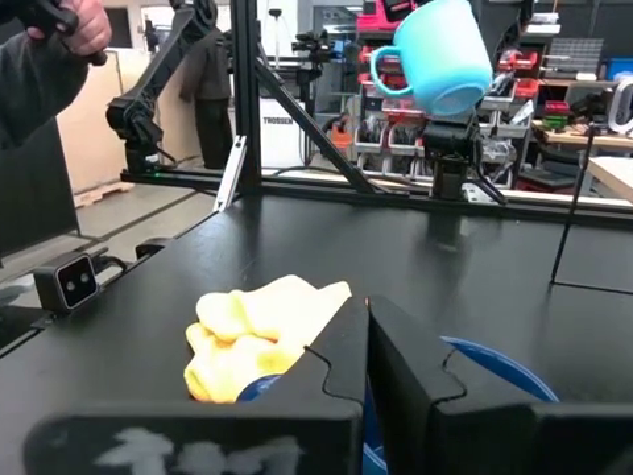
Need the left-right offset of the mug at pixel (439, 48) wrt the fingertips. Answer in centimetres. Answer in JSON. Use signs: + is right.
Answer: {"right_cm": 10.4}
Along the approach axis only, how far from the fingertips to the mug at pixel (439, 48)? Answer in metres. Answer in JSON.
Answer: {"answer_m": 0.366}
